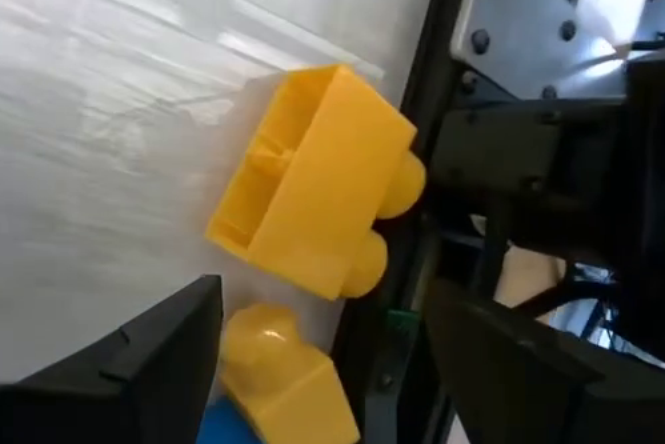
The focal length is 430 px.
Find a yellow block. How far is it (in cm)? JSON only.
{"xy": [331, 171], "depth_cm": 13.6}
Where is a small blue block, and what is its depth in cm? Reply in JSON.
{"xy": [227, 440], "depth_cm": 14.5}
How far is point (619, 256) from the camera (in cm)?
13.1
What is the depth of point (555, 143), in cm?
12.6
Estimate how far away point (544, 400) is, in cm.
6.5
